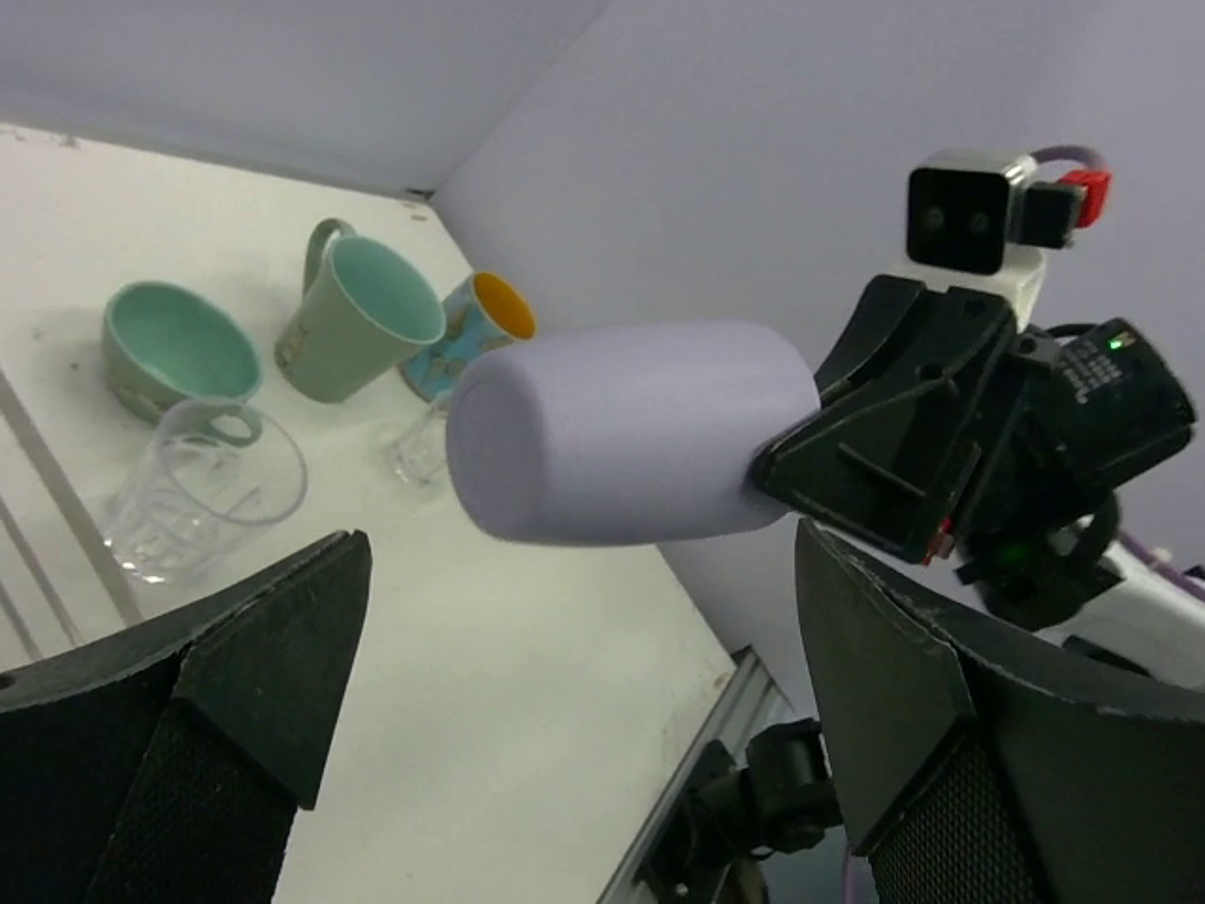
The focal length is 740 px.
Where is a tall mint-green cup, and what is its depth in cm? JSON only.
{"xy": [332, 349], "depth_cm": 55.2}
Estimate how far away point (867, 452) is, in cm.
24.8
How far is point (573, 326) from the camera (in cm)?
95.7
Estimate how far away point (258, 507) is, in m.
0.436
